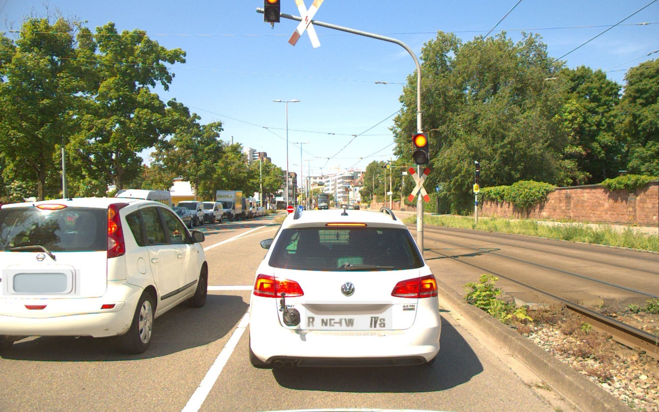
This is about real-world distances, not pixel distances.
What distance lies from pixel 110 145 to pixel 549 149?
4185 centimetres

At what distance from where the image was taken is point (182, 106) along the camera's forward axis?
3777cm

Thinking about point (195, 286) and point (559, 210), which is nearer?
point (195, 286)

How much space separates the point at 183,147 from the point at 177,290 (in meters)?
49.0

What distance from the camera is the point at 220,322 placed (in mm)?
7211

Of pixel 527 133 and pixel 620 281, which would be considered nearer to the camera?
pixel 620 281

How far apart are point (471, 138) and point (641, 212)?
85.0 ft

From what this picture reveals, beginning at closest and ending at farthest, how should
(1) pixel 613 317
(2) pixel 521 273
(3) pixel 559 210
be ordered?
(1) pixel 613 317 < (2) pixel 521 273 < (3) pixel 559 210

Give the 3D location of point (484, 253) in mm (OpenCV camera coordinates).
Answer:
(4017, 1319, 14928)

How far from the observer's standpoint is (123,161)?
33317 mm

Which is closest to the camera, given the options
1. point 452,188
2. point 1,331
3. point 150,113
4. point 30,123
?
point 1,331

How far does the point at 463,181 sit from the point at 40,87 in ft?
123

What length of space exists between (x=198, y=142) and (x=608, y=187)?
39179 mm

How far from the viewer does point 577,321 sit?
695 cm

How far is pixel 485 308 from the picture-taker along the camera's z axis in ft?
24.7

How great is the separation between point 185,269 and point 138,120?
87.7ft

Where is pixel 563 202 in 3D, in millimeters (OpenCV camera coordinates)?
(13981, -19, 33858)

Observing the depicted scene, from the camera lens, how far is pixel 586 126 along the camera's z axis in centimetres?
7732

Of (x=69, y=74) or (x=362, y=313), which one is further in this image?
(x=69, y=74)

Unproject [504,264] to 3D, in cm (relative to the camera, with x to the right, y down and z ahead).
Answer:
(378, 131, 1235)

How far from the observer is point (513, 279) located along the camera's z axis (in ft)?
33.1

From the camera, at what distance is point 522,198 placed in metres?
39.2

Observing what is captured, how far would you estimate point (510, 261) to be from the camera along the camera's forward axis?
42.8ft
